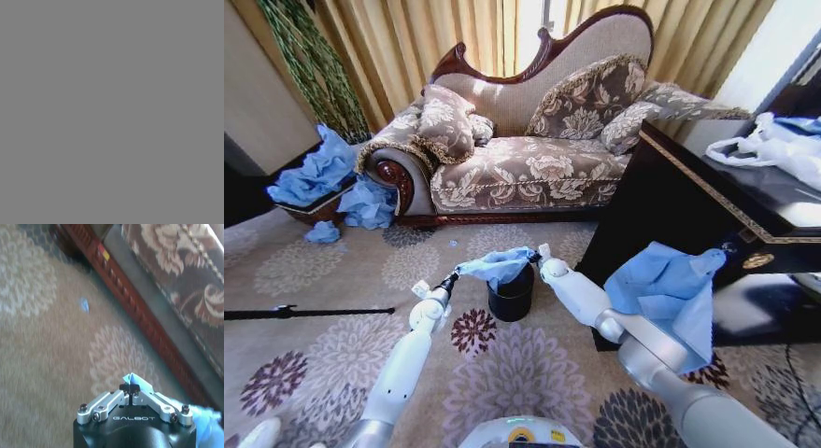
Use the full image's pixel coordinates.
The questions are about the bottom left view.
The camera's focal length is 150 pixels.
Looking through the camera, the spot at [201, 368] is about 70 cm away.
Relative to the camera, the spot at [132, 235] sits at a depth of 52 cm.
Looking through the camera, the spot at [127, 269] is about 64 cm away.
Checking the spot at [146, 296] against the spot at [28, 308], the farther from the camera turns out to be the spot at [146, 296].
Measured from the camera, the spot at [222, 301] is 50 cm away.
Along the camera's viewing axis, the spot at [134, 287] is 66 cm out.
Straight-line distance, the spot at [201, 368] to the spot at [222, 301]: 29 cm.
